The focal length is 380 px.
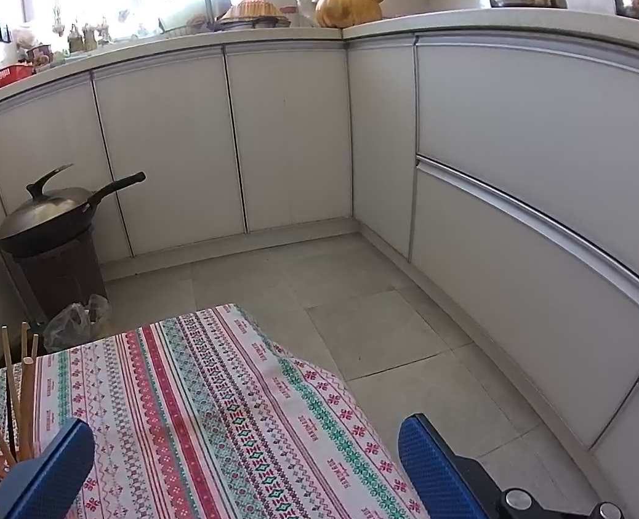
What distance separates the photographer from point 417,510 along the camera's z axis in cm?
30.6

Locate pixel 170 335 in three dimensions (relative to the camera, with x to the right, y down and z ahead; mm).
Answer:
(-229, 115, 545)

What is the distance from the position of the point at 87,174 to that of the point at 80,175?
21 millimetres

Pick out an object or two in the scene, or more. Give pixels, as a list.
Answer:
- chopsticks [20, 396]

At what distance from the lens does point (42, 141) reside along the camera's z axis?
0.901 metres

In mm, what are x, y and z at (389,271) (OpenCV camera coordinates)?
(237, 35, 1261)

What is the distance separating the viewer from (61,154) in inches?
37.19

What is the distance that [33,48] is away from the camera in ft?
3.677

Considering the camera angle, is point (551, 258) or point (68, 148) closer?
point (551, 258)

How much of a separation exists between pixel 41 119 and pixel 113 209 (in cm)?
39.5

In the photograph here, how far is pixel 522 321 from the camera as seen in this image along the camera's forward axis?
2.334 feet

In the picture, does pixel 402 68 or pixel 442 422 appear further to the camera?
pixel 402 68

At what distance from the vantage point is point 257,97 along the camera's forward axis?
112.4 cm

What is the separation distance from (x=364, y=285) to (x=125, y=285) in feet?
2.649

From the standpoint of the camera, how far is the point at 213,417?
406 millimetres

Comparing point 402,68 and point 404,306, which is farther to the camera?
point 404,306

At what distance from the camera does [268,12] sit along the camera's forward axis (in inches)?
45.70

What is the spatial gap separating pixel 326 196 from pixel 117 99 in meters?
0.782
